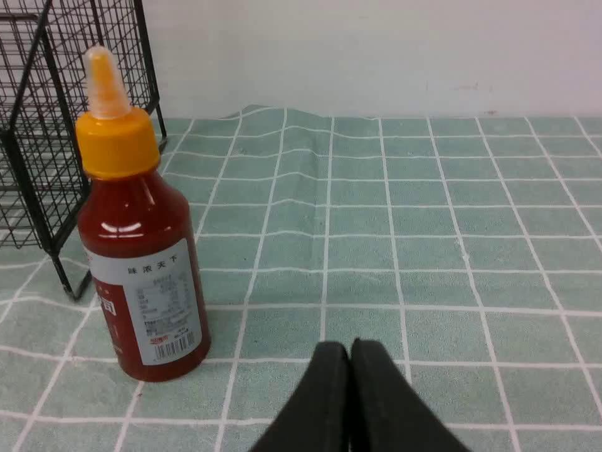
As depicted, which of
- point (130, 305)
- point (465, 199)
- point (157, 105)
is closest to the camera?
point (130, 305)

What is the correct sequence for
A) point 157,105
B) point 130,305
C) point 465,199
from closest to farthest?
point 130,305 → point 465,199 → point 157,105

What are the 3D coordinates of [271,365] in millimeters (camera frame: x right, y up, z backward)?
(-16, -76, -312)

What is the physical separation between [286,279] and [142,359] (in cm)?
11.0

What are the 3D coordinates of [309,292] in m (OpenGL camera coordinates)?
(0.005, -0.042, -0.359)

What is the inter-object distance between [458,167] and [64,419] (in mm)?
352

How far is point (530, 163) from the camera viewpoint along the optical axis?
19.26 inches

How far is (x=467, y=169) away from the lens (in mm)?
483

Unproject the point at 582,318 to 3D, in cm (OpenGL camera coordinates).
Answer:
(16.9, -5.6, -33.8)

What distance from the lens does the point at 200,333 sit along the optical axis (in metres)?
0.31

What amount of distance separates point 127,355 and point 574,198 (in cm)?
35.0

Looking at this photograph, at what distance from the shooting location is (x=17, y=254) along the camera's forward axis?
0.40m

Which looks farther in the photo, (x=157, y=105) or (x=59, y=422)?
(x=157, y=105)

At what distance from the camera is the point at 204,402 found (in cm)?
29.5

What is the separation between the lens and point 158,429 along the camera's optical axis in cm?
28.2

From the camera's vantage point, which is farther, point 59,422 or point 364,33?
point 364,33

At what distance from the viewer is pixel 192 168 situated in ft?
1.60

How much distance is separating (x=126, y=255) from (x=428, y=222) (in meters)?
0.24

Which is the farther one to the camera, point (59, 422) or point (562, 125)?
point (562, 125)

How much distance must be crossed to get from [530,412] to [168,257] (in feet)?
0.67

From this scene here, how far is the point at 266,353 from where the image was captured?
1.047ft

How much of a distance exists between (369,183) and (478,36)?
189 mm

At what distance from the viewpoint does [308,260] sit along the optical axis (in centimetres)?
38.5
